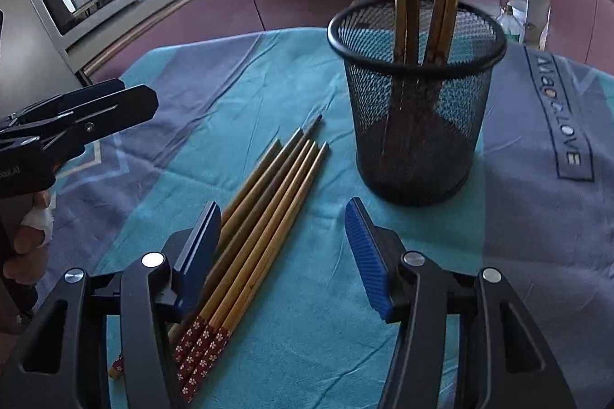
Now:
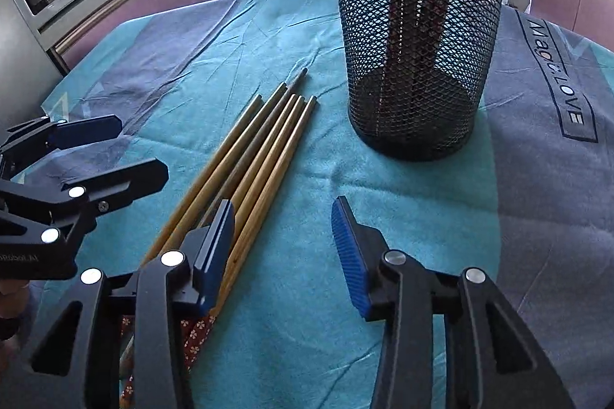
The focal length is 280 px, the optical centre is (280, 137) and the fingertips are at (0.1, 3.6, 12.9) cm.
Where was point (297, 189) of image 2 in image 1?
[308, 227]
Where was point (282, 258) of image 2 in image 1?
[290, 286]
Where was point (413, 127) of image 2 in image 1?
[409, 179]
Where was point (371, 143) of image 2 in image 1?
[374, 189]
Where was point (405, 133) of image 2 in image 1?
[402, 183]
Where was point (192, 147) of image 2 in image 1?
[217, 184]
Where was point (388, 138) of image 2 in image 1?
[389, 185]
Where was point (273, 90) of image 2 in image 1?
[290, 135]
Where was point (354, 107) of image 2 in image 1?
[359, 156]
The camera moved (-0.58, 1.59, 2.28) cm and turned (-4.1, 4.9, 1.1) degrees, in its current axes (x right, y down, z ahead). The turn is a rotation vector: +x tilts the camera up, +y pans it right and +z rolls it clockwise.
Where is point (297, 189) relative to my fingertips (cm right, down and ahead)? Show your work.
Same point in image 1: (308, 227)
Lens distortion: too large to triangulate
Estimated depth ≈ 14.5 cm
Right of the camera = (x - centre x) * depth / focal length = (297 - 280) * 14.5 / 280 = 0.9 cm
Down from the camera = (y - centre y) * depth / focal length = (189 - 137) * 14.5 / 280 = 2.7 cm
From the fingertips = (right, down, depth) - fingertips = (0.9, 2.7, 14.5) - (0.1, 3.6, 12.9) = (0.8, -0.9, 1.6) cm
Between the fingers? no
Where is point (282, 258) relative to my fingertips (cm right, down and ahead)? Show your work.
Same point in image 1: (290, 286)
Lens distortion: too large to triangulate
Estimated depth ≈ 12.2 cm
Right of the camera ≈ 0.1 cm
Down from the camera ≈ 5.6 cm
From the fingertips = (right, down, depth) - fingertips = (0.1, 5.6, 12.2) - (0.1, 3.6, 12.9) = (0.0, 2.0, -0.7) cm
Between the fingers? maybe
